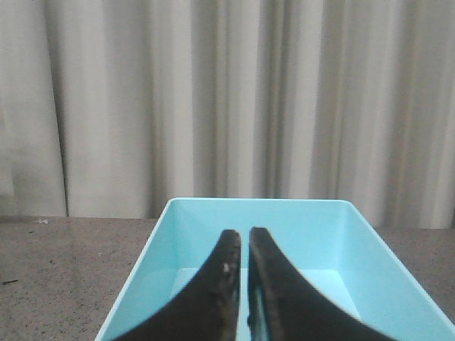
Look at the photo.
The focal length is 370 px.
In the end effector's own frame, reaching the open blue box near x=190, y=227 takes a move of 6.6 cm left, 17.8 cm down and 34.2 cm forward.
